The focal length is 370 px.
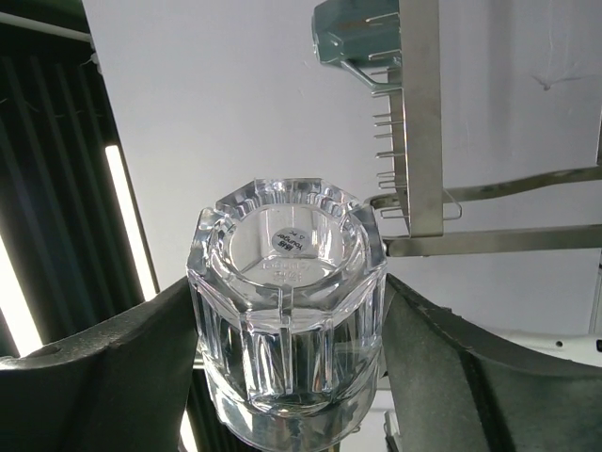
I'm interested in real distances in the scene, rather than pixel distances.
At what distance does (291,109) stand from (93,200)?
1.86 m

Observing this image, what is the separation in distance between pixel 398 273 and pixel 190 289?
692mm

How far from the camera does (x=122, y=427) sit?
0.217ft

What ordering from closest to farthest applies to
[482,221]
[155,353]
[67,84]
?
[155,353] → [482,221] → [67,84]

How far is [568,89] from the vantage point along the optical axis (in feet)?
1.97

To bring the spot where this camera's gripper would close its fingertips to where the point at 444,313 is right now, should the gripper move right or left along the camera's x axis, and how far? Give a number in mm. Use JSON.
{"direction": "right", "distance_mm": 42}

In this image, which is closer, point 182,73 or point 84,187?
point 182,73

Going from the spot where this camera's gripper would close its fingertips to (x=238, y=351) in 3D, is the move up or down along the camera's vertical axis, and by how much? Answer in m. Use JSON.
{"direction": "down", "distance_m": 0.018}

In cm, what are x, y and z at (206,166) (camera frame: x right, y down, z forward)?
(-19.5, -13.0, 76.2)

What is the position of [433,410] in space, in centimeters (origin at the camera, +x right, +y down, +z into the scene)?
(2.5, 3.4, 7.0)

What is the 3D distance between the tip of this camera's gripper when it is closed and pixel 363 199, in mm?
591

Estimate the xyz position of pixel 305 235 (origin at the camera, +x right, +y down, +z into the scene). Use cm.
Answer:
(0.2, 0.3, 13.9)

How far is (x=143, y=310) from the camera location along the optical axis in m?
0.10

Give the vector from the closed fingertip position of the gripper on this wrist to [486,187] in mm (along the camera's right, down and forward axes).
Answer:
(263, -77, 361)

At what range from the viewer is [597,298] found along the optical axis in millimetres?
690

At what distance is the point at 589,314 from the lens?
0.71m

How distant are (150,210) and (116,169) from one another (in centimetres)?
169.9

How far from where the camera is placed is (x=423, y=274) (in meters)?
0.75

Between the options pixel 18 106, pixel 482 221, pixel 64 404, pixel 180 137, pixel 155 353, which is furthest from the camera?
pixel 18 106

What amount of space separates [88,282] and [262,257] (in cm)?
230.3

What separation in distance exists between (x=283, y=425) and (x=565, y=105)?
0.72m

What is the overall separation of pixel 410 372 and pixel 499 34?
2.257ft

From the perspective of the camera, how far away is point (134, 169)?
797mm

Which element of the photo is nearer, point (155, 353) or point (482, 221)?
point (155, 353)

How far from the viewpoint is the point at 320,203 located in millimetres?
143

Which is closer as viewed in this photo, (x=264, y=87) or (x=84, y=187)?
(x=264, y=87)

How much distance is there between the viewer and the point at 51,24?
174.2 centimetres
